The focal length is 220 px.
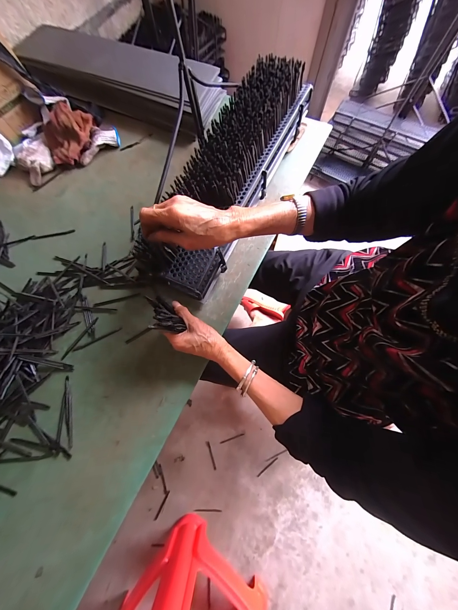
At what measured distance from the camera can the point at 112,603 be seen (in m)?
0.75

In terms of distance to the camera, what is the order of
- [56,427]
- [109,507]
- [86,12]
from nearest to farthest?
1. [109,507]
2. [56,427]
3. [86,12]

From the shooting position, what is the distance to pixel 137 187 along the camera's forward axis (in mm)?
595

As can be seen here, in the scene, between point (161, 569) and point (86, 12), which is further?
point (86, 12)

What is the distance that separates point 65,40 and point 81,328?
0.83 metres

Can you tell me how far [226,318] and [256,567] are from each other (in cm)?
96.2

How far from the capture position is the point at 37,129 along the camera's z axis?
2.052 ft

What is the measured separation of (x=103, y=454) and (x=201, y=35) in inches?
63.42

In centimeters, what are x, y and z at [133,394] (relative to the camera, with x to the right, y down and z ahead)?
(-18.0, 17.0, 41.9)

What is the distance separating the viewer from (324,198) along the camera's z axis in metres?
0.35

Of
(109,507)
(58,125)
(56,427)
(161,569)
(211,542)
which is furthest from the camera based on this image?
(211,542)

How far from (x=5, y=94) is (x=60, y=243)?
16.27 inches

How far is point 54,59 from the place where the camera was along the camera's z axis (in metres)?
0.65

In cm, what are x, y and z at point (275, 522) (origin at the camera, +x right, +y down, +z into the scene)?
(17.2, 80.8, 82.1)

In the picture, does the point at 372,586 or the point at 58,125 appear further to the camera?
the point at 372,586

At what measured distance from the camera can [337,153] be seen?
1.29m

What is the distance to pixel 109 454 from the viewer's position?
0.39 metres

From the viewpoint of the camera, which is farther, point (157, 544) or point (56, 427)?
point (157, 544)

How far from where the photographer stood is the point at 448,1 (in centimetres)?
112.4

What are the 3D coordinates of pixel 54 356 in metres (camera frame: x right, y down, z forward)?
(-0.355, 0.104, 0.449)

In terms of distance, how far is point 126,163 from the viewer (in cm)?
62.3

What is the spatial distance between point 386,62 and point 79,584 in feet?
8.45

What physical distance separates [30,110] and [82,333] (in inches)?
25.86
